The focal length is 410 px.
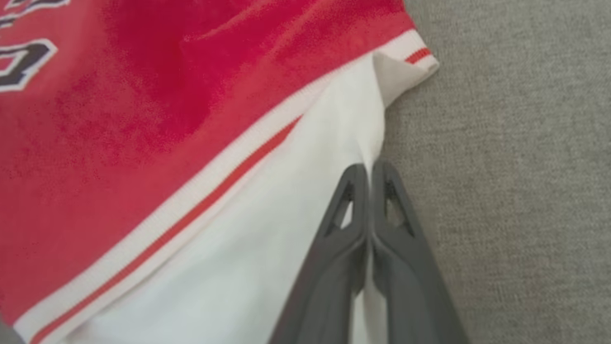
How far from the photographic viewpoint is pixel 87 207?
0.511 feet

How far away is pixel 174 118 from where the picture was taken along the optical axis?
5.95 inches

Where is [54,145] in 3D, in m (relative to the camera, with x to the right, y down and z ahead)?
(-0.087, -0.010, 0.157)

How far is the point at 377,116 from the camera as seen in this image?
125 millimetres

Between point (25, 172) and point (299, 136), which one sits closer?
point (299, 136)

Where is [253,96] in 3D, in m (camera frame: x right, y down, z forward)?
(-0.017, -0.026, 0.145)

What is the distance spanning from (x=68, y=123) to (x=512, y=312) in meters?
0.16

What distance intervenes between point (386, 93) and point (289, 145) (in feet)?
0.13

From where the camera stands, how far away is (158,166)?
15.1cm

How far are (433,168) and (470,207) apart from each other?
0.71 inches

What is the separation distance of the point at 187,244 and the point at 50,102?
0.226 feet

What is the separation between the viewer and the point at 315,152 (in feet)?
0.43

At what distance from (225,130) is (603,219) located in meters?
0.13

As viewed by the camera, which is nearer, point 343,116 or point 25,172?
point 343,116

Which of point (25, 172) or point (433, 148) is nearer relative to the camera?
point (433, 148)

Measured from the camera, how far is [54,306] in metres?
0.15

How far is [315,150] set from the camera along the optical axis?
130mm

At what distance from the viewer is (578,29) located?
5.13 inches

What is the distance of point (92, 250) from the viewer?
149 millimetres

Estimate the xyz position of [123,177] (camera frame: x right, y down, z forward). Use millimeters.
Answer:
(-63, 2, 154)

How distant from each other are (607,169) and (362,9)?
97 millimetres
